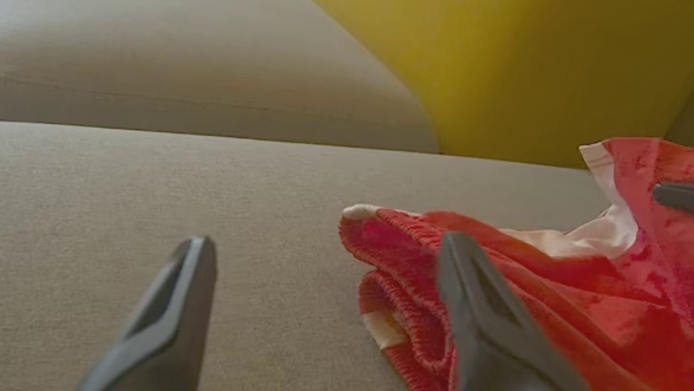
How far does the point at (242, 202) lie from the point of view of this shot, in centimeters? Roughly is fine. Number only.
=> 34
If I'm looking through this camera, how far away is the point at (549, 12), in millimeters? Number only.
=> 657
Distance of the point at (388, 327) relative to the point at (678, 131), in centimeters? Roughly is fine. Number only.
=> 68
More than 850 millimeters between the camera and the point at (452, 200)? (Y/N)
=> N.
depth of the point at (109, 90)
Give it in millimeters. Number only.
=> 548
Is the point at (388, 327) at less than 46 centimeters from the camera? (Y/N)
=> Y.
